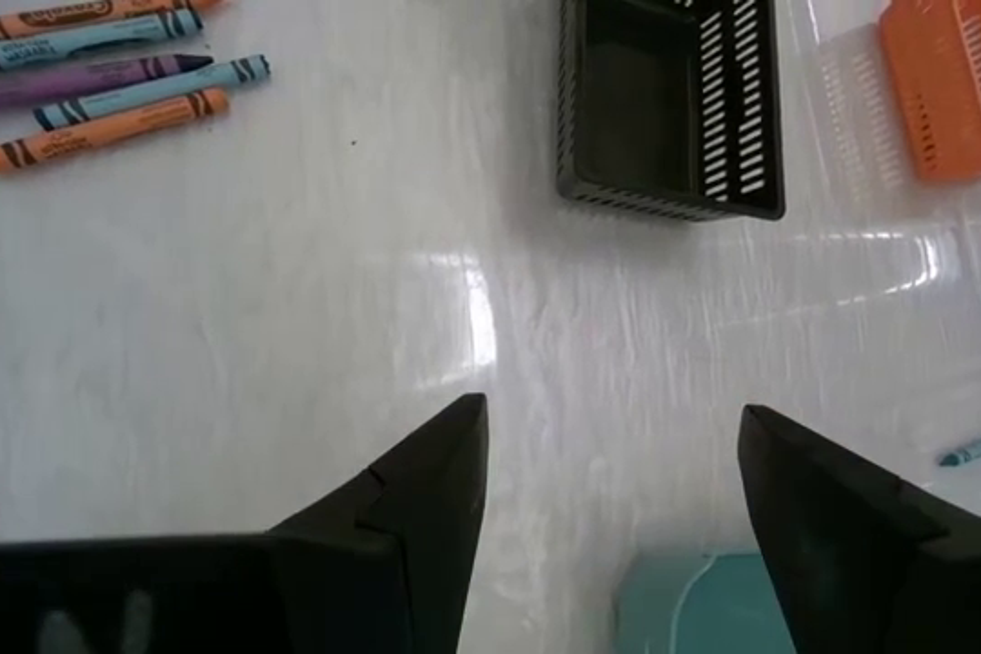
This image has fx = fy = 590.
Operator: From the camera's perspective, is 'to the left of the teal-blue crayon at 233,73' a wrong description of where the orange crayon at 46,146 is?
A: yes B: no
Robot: B
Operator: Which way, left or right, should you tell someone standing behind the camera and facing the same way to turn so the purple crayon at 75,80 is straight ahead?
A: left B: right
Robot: A
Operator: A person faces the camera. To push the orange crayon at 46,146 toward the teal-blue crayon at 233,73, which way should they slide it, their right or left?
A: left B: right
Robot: A
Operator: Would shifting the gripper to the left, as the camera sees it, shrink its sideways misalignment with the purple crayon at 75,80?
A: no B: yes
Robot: B
